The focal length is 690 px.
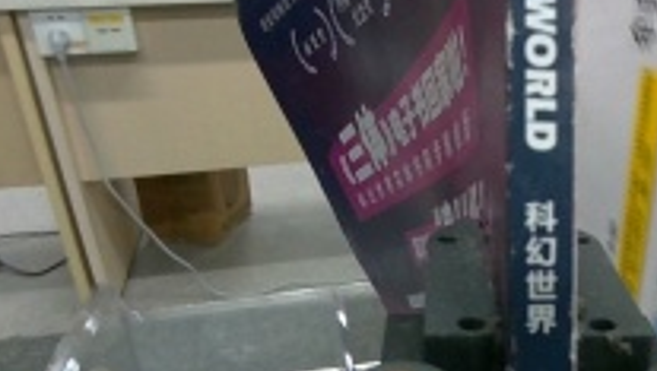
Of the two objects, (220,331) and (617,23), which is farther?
(220,331)

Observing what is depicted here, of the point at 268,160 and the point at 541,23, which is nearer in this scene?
the point at 541,23

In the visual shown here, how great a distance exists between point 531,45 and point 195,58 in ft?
4.61

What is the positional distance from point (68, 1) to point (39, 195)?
1091 mm

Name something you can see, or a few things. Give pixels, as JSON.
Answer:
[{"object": "purple back cover", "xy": [407, 87]}]

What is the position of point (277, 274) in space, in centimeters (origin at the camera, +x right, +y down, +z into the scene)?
(-11.9, 22.5, 177.0)

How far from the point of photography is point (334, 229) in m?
1.96

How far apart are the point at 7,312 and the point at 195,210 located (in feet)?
1.58

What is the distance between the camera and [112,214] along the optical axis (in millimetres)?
1714

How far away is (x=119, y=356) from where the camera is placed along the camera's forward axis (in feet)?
0.81

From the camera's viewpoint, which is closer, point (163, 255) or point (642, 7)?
point (642, 7)

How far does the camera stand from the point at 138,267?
73.04 inches

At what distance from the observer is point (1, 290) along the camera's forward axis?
5.906ft

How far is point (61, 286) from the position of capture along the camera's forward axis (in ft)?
5.90

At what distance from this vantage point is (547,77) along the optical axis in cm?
6.7

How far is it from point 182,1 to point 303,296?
118.6 cm

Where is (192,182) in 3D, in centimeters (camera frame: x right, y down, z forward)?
(-33.8, -0.5, 186.8)

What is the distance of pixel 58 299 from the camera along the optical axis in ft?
5.71
